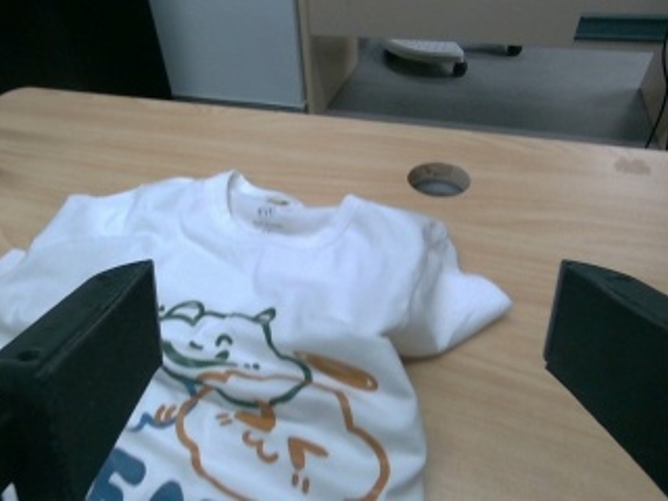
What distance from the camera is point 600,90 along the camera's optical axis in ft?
5.271

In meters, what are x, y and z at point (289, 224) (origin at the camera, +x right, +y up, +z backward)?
(-0.033, 0.019, -0.330)

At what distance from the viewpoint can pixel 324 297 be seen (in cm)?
26.6

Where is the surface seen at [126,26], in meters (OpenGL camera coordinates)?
(-0.652, 0.705, -1.384)

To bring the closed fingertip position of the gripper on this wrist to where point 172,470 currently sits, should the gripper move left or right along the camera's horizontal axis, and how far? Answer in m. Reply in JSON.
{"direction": "left", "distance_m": 0.078}

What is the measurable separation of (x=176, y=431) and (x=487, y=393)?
0.158m

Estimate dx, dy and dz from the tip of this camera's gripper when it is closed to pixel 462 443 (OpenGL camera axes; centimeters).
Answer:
(5.7, -8.4, -10.3)

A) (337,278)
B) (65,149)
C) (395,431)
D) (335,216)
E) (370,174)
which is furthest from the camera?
(65,149)

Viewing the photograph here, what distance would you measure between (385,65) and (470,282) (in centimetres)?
176.8

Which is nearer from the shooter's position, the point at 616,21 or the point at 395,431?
the point at 395,431

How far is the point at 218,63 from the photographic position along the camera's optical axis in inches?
60.33

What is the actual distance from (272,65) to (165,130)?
112.4cm

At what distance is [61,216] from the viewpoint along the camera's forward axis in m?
0.329

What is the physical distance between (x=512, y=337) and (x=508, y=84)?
1.643 meters

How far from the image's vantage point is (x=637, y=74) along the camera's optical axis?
1676mm

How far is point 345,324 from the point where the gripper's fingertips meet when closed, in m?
0.123

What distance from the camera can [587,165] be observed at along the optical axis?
378 mm

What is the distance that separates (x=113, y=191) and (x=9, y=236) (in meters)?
0.086

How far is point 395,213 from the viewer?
0.941 ft

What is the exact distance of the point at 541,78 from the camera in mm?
1693

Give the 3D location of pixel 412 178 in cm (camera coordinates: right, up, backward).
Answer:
(6.5, 6.1, -38.5)

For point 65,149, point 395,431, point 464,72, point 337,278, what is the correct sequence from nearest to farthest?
point 395,431 → point 337,278 → point 65,149 → point 464,72

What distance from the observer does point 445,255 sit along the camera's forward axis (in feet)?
0.944

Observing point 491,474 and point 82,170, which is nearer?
point 491,474

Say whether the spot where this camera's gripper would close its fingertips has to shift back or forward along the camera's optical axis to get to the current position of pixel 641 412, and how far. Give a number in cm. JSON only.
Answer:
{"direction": "back", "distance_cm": 3.7}

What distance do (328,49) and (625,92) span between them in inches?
40.13
